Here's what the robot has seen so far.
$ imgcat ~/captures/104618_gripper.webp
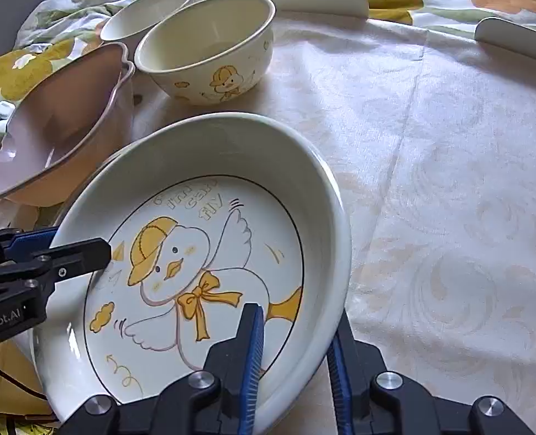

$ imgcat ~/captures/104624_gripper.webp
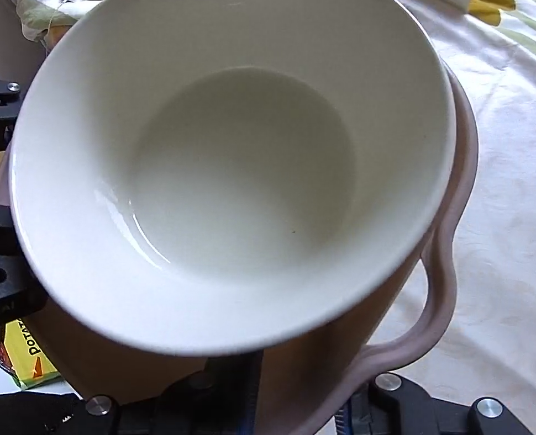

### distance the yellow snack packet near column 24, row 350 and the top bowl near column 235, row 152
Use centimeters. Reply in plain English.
101.3 cm

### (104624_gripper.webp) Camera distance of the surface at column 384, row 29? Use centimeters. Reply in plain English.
I'd say 8.0 cm.

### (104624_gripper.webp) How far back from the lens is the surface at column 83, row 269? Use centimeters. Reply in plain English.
Estimated at 7.4 cm.

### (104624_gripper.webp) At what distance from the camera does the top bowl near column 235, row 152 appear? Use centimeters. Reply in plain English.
About 11.1 cm.

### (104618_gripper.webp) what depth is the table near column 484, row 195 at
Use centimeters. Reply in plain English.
Close to 17.6 cm.

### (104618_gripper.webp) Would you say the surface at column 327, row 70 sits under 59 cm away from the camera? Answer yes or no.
yes

